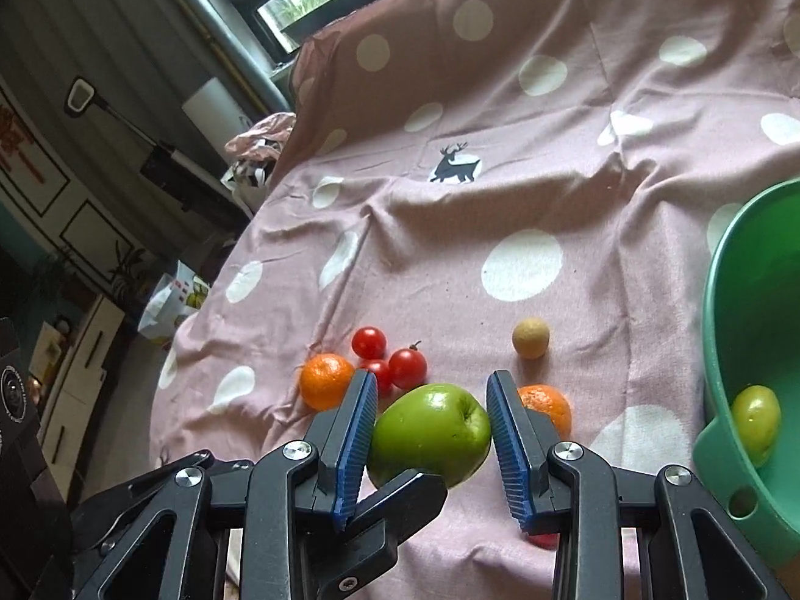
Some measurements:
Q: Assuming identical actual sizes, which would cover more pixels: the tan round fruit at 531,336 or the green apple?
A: The green apple
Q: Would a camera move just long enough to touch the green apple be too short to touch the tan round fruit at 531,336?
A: Yes
